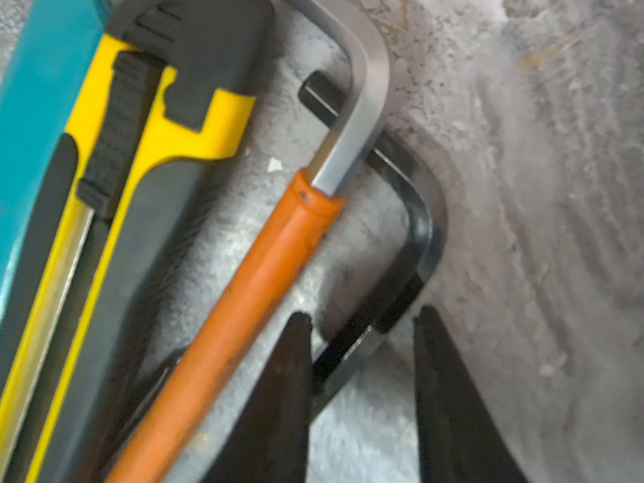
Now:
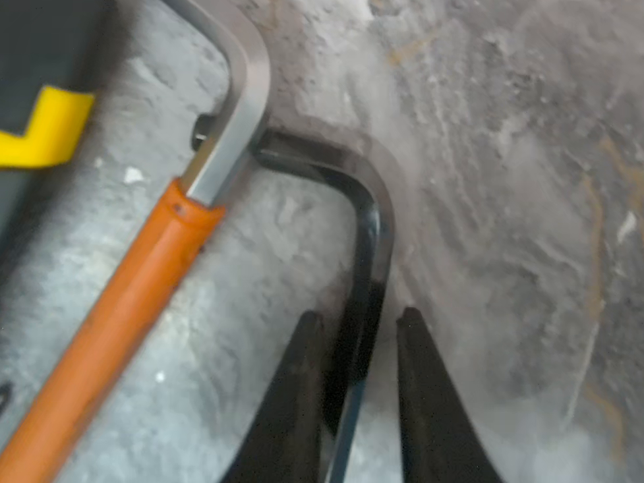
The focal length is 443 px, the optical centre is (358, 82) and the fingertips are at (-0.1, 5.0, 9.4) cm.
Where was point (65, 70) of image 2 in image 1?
[233, 75]
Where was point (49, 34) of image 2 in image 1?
[222, 43]
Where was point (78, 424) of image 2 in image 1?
[219, 379]
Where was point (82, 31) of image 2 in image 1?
[247, 41]
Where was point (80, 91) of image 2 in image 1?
[245, 94]
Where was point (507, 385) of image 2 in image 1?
out of view
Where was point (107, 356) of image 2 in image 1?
[244, 322]
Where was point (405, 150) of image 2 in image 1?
[540, 160]
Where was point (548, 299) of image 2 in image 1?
out of view
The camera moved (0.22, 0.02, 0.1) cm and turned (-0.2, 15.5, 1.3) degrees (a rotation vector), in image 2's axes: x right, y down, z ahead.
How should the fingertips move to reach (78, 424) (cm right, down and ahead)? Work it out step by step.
Match in image 1: (219, 379)
Lens distortion: small, but non-square pixels can throw off triangulation
Depth by eye: about 8.9 cm
Right of the camera: about -5.6 cm
Down from the camera: about 6.5 cm
Offset = (right, down, depth) - fingertips = (-5.6, 6.5, 8.9) - (-0.1, 5.0, 9.4) = (-5.5, 1.5, -0.5) cm
Between the fingers? no
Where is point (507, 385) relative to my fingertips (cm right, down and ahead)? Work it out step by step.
Match in image 1: out of view, so can't triangulate
Depth by eye: about 10.1 cm
Right of the camera: about 3.4 cm
Down from the camera: about 6.5 cm
Offset = (right, down, depth) - fingertips = (3.4, 6.5, 10.1) - (-0.1, 5.0, 9.4) = (3.5, 1.5, 0.7) cm
Between the fingers? maybe
